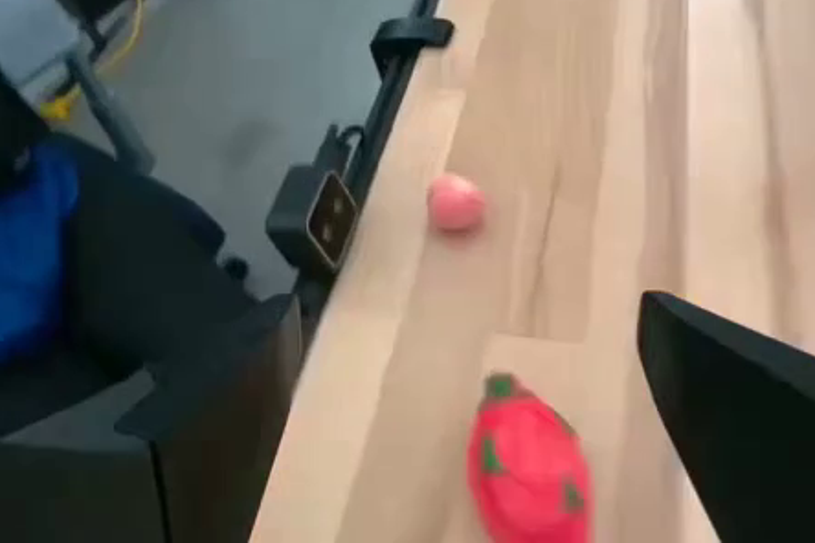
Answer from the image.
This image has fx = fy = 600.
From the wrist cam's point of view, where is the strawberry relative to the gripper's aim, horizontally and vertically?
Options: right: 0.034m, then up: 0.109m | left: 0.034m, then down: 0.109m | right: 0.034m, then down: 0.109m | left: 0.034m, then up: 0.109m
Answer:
right: 0.034m, then down: 0.109m
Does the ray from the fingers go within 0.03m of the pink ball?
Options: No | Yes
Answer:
No
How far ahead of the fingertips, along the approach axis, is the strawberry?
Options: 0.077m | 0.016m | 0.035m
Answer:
0.077m
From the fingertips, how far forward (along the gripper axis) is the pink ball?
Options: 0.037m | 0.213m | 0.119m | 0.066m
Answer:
0.213m
